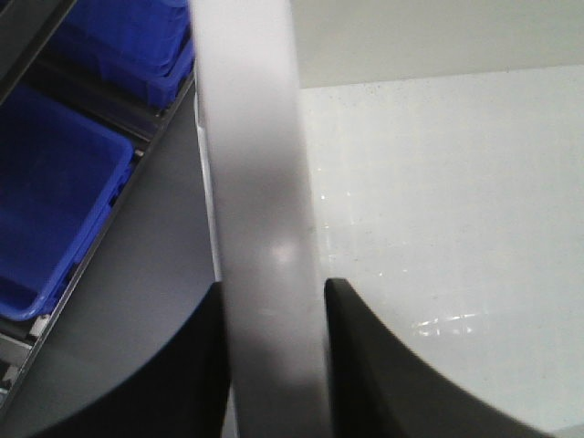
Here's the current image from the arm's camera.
The scene depth at the spot at x=181, y=192 is 1067mm.
From where the picture was taken, the spot at x=230, y=379 is about 71mm away.
The camera is separated from the spot at x=505, y=282 by 295mm.
Relative to the camera, the spot at x=421, y=380 sits at a depth of 76mm.
Between the spot at x=359, y=18 and the spot at x=520, y=295, the greater distance from the camera belongs to the spot at x=520, y=295.
The distance between the lens and the spot at x=433, y=234 is 299mm.
The actual distance between the spot at x=181, y=192 and the spot at x=520, y=295 is close to 870mm.
